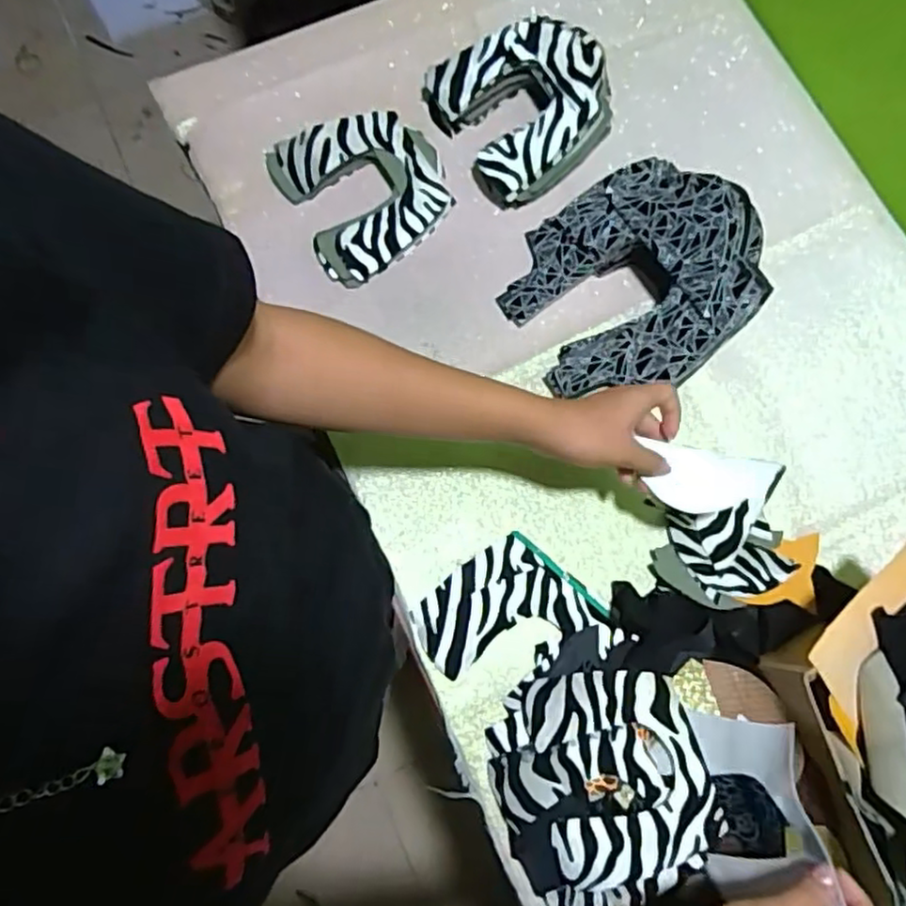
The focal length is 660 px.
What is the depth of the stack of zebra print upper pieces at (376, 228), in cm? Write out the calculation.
Edges: (305, 128), (386, 270)
True size ≈ 16.0 cm
Apparent size = √((386 − 305)² + (270 − 128)²) = 163 px
Depth = focal length × true size ÷ apparent size = 660 × 16.0 ÷ 163 = 64.8 cm
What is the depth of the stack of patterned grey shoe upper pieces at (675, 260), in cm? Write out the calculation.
Edges: (544, 378), (762, 226)
True size ≈ 23.6 cm
Apparent size = √((762 − 544)² + (378 − 226)²) = 266 px
Depth = focal length × true size ÷ apparent size = 660 × 23.6 ÷ 266 = 58.6 cm
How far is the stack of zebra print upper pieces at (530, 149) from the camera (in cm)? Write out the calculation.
Edges: (447, 135), (591, 34)
True size ≈ 17.3 cm
Apparent size = √((591 − 447)² + (135 − 34)²) = 176 px
Depth = focal length × true size ÷ apparent size = 660 × 17.3 ÷ 176 = 64.9 cm
